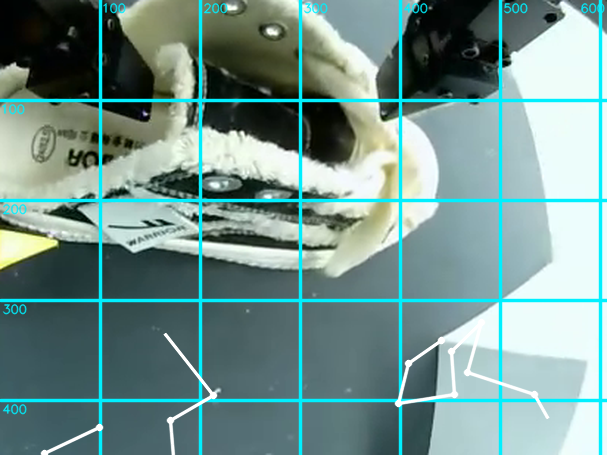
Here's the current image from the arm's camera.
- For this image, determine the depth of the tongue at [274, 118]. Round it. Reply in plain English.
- 11 cm or so.
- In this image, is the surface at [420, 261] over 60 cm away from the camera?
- No.
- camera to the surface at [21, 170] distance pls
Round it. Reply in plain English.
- Around 9 cm.
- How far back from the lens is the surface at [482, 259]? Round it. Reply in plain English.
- I'd estimate 29 cm.
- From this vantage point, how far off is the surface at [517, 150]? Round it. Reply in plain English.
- Around 39 cm.
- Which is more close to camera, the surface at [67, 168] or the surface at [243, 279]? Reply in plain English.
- The surface at [67, 168], by the look of it.
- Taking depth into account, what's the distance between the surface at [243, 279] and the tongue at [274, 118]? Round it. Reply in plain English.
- Roughly 9 cm in a straight line.
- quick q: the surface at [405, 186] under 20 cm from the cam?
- Yes.
